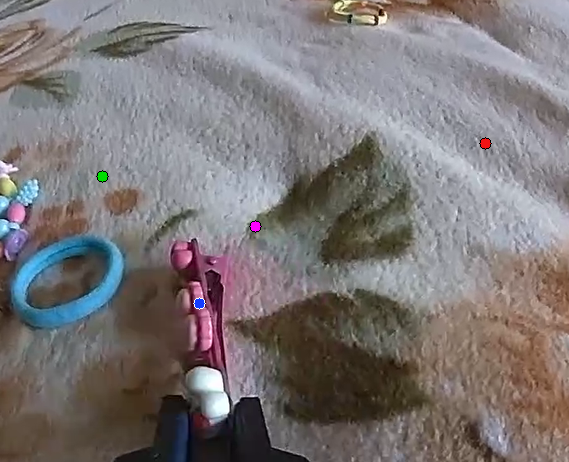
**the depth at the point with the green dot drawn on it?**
about 18.7 cm

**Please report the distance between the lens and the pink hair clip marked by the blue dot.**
about 13.4 cm

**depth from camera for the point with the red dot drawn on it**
about 18.1 cm

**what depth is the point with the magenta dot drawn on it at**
about 16.4 cm

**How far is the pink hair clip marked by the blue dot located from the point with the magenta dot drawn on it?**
about 3.9 cm

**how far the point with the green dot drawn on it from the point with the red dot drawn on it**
about 14.7 cm

